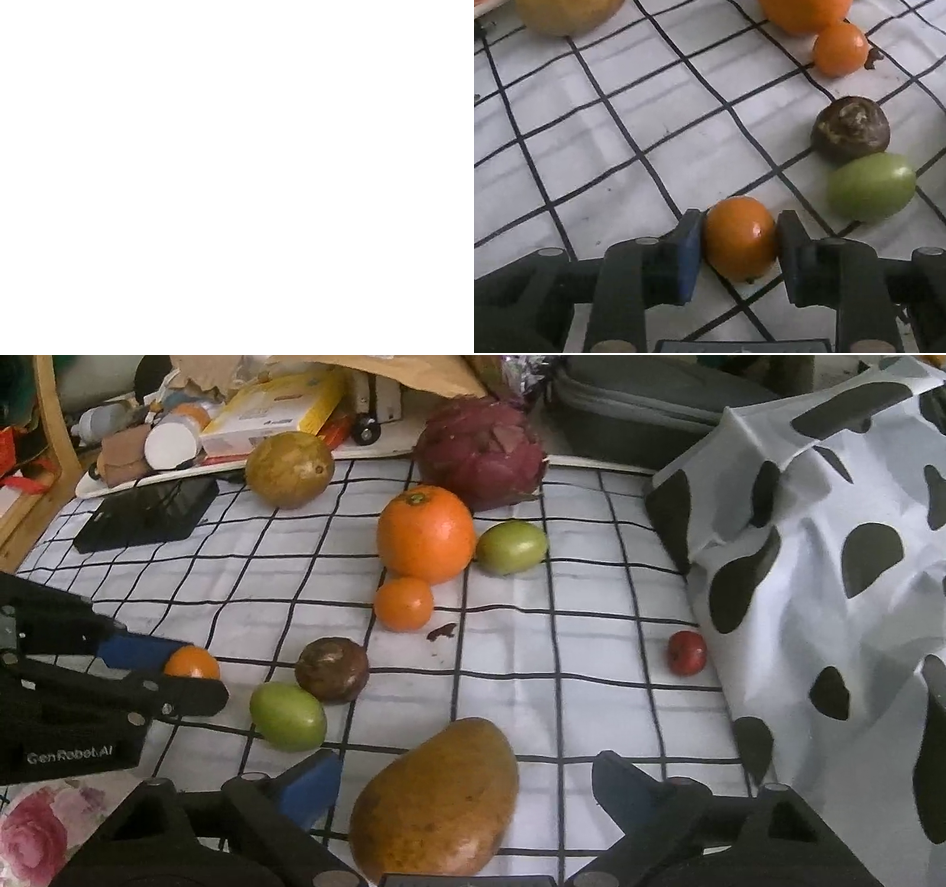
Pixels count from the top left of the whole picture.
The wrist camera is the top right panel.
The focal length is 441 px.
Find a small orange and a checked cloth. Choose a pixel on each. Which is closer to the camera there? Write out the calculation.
Small orange: pixel (741, 238), depth ~ 13.6 cm
Checked cloth: pixel (627, 141), depth ~ 19.4 cm
Compare the depths: 13.6 < 19.4
Closer to the camera: small orange
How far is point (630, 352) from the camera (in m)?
0.061
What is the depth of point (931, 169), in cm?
19.1
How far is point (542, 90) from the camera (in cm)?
20.8
